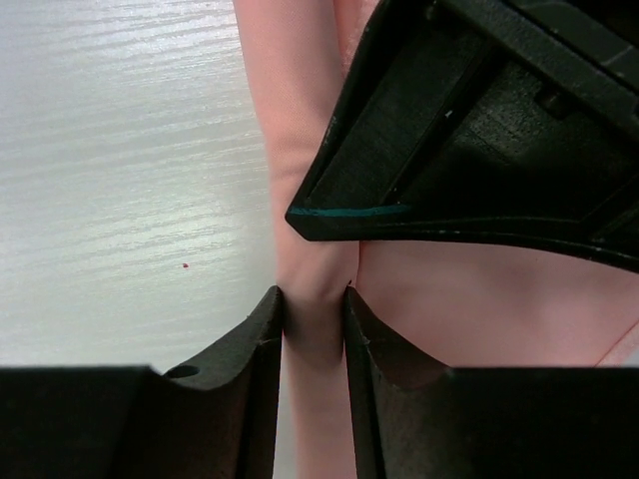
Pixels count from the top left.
At what distance from the camera does the napkin @ 312,250 appear? Use centimeters. Answer: 13.2 centimetres
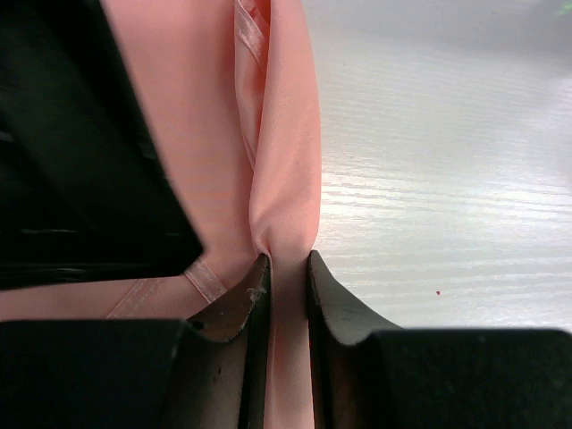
At what distance from the camera does the napkin @ 206,134 appear? Use centimeters. Answer: 15.2 centimetres
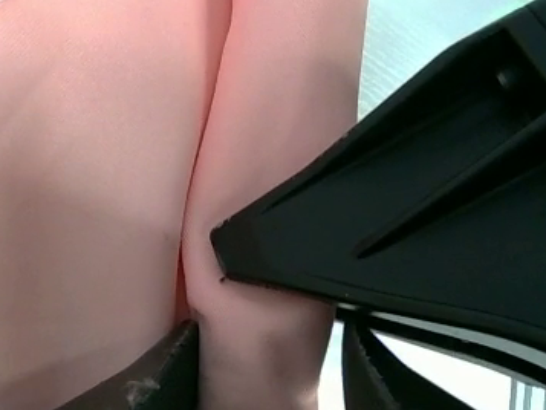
At what distance from the camera does the surface at 370,147 appear? Use centimeters. Answer: 13.0 centimetres
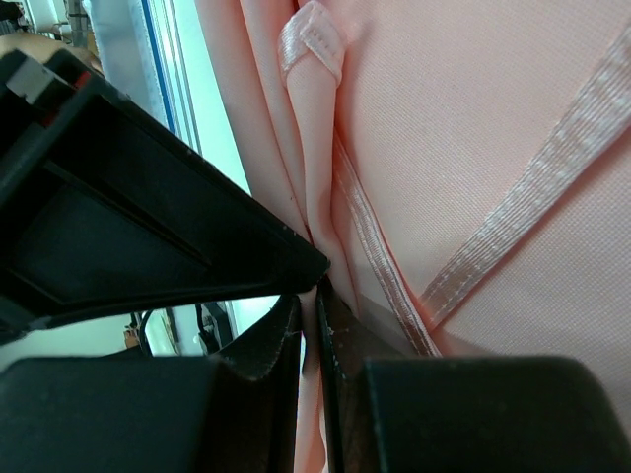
At what distance from the camera does the surface at 193,214 appear? Use centimeters. Answer: 11.1 centimetres
